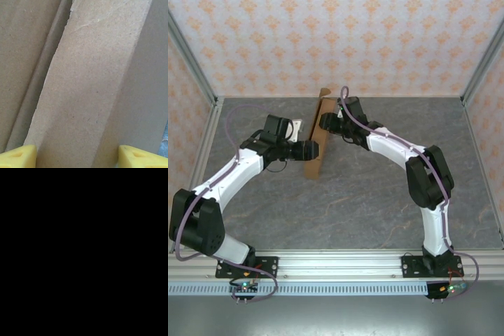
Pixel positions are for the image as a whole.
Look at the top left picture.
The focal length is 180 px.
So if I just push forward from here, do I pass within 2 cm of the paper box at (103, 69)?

no

